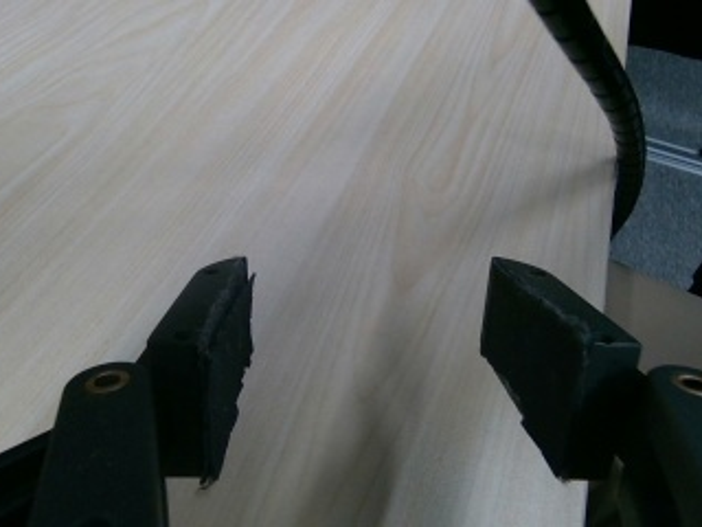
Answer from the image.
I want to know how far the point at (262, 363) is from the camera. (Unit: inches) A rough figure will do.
6 inches.

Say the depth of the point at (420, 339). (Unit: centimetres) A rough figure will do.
16 centimetres.

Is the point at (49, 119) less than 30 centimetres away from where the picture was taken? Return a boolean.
True

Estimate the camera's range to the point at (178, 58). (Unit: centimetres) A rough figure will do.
24 centimetres.

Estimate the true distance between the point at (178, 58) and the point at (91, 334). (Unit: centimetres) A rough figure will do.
16 centimetres.

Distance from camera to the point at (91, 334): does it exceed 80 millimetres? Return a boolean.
True

